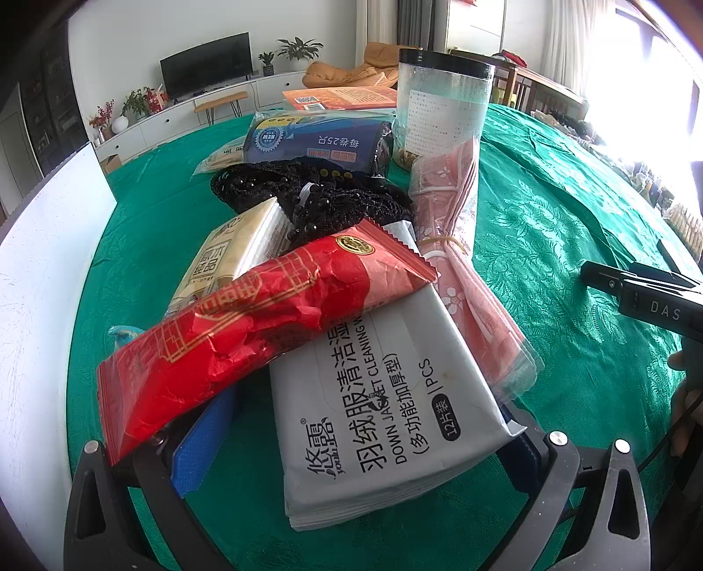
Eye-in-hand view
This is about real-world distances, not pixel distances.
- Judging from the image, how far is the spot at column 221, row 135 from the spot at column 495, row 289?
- 42.3 centimeters
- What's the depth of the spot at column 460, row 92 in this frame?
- 15.3 centimeters
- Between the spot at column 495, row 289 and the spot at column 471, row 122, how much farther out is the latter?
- 2.8 centimeters
